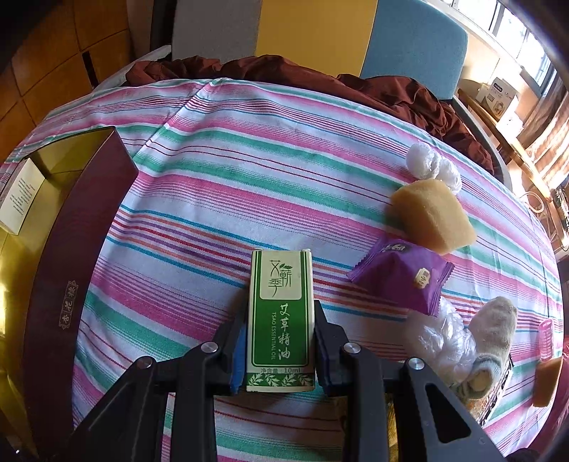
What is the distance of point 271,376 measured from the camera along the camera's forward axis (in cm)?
8.3

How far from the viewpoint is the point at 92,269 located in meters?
0.122

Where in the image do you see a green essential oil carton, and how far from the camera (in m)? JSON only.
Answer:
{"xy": [281, 313], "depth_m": 0.097}

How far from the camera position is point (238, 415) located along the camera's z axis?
96 millimetres

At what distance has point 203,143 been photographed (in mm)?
181

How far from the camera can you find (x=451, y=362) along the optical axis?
8.9 centimetres

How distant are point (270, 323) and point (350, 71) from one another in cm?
81.9

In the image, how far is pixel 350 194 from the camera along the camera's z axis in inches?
6.80

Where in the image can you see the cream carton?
(18,195)

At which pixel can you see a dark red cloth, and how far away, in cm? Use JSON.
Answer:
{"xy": [320, 82], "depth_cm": 25.3}

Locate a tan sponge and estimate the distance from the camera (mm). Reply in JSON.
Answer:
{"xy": [430, 217], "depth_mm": 136}

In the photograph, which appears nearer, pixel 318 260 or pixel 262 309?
pixel 262 309

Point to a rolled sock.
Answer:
[491, 341]

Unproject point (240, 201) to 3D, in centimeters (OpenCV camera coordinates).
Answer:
(-2.9, -3.4, 15.7)

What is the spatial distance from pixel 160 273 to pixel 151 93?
0.995ft

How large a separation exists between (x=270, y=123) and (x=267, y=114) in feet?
0.055

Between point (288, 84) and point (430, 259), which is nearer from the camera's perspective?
point (430, 259)

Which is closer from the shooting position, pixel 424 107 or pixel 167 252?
pixel 167 252

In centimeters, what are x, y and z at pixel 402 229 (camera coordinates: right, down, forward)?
(10.4, -1.6, 16.4)

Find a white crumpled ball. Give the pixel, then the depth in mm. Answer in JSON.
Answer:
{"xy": [430, 165], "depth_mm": 167}

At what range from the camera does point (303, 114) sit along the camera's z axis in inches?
8.52

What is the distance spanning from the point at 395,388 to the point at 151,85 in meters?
0.470

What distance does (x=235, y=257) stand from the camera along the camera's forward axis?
13.8cm
